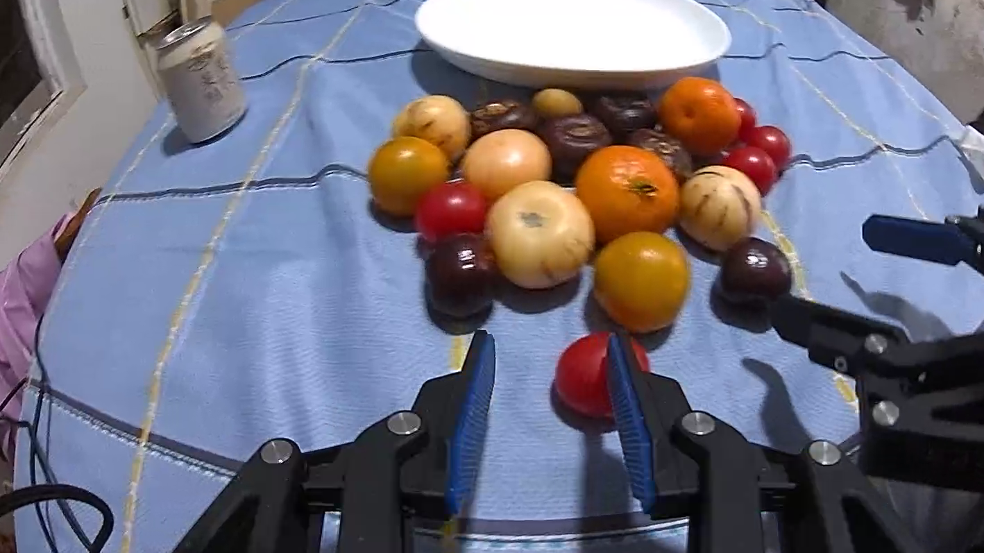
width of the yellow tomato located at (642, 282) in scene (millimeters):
36
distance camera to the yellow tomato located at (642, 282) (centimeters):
14.6
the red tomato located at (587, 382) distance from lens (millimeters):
127
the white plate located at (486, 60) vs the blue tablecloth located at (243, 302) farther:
white plate
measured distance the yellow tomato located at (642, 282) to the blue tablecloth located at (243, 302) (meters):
0.178
